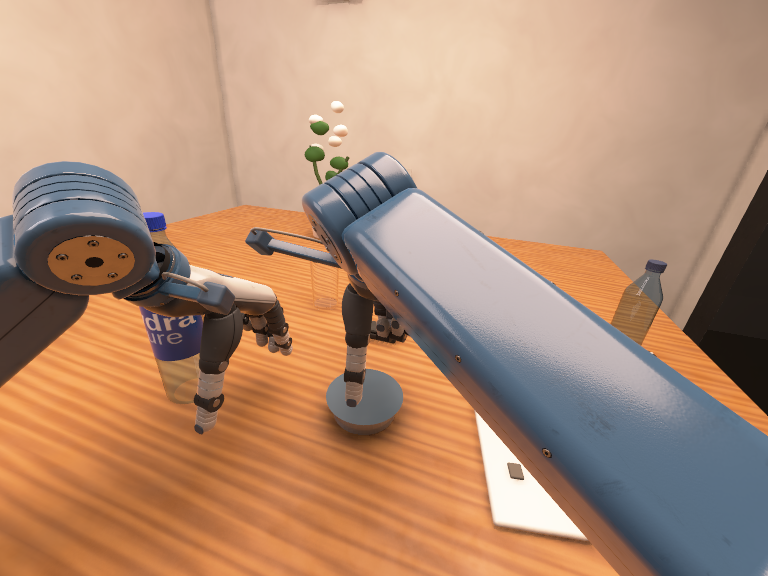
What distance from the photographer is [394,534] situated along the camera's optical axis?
0.367 metres

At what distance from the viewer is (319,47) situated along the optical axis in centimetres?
234.0

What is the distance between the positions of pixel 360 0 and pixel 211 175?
1.736 metres

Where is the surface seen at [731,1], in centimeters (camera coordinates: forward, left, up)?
(167.6, -181.3, 149.5)

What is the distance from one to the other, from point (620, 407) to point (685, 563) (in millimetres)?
49

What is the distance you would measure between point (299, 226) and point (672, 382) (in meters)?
1.531

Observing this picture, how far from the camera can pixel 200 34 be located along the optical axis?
242.2 cm

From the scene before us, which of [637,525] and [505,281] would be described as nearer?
[637,525]

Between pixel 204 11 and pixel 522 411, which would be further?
pixel 204 11

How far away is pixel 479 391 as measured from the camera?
0.161 m

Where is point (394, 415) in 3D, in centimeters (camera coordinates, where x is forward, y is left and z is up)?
(52.3, -1.7, -20.7)

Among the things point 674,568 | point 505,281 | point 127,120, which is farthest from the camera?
point 127,120

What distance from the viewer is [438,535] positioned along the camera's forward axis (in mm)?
369

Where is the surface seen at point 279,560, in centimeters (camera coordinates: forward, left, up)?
(33.9, 11.0, -28.8)

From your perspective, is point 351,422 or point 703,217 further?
point 703,217

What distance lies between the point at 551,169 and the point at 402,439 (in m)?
2.309

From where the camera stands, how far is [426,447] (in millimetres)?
473

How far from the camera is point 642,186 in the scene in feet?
6.877

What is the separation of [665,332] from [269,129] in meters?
2.904

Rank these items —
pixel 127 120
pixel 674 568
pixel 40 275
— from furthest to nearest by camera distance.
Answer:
pixel 127 120 > pixel 40 275 > pixel 674 568

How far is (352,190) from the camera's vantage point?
241mm

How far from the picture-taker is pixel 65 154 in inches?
70.04

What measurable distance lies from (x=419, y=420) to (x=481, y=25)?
2.454 m
